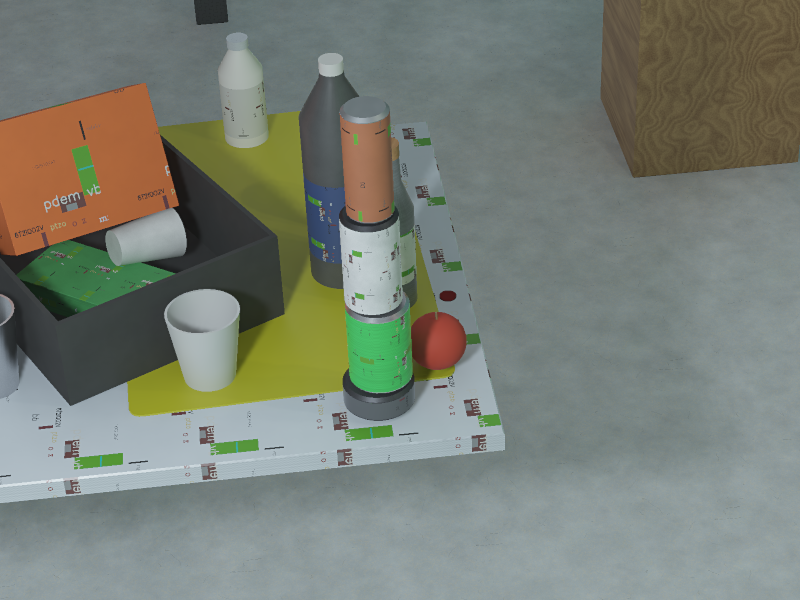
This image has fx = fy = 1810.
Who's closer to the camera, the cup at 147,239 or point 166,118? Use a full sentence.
Of the cup at 147,239 and point 166,118, nearest the camera position is the cup at 147,239.
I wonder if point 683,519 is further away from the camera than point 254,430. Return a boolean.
True
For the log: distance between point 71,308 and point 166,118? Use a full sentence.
As the crow flies, point 71,308 to point 166,118 is 1.8 metres.
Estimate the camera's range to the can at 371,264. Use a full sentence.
The can at 371,264 has a depth from the camera of 2.0 metres.
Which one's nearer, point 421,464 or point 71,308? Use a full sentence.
Of point 421,464 and point 71,308, the one in front from the camera's view is point 71,308.
